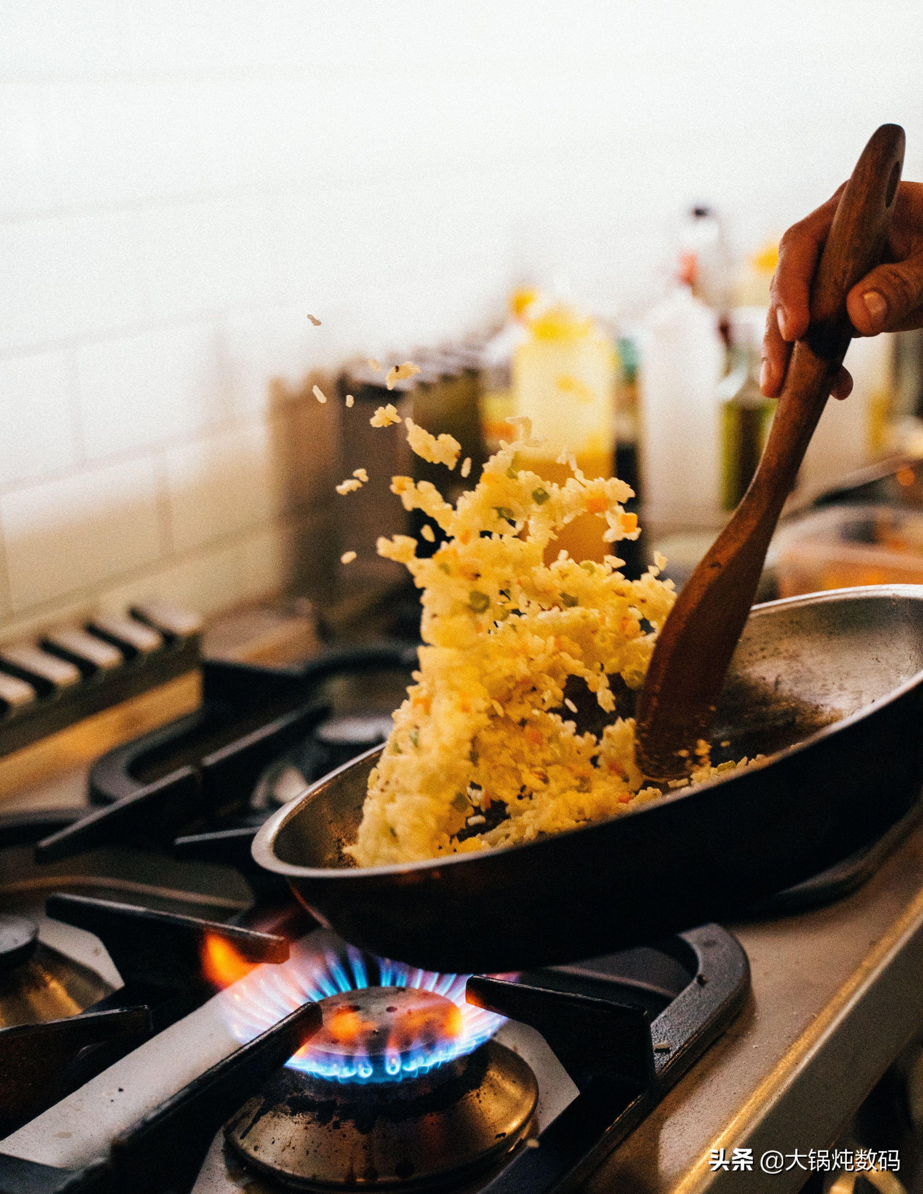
Prompt: Before I do anything, I need to know how wide the blurred bottle @ [570, 410] is. Answer in mm. Return JSON.
Response: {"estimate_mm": 78}

Prompt: What does the wooden spoon measure across? Answer in mm. Return JSON.
Response: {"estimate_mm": 63}

Prompt: Check the length of the wooden spoon. Answer in mm. Return JSON.
Response: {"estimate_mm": 310}

Prompt: How long is the burner cap @ [384, 1034], as best you can tell? Answer in mm. Return JSON.
Response: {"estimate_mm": 70}

Prompt: What's the depth of the burner cap @ [384, 1034] in this frame? Answer in mm. Return JSON.
Response: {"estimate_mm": 852}

Prompt: Give your best guess for how wide the yellow rice pile is. Answer in mm. Return JSON.
Response: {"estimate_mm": 142}

